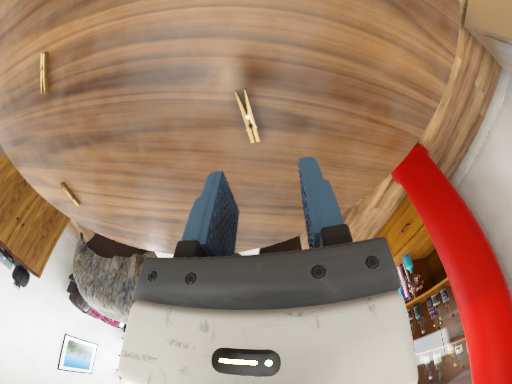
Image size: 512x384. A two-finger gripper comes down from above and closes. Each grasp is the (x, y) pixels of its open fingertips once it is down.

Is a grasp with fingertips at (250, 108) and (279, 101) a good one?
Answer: No

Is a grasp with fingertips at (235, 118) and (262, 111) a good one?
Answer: Yes

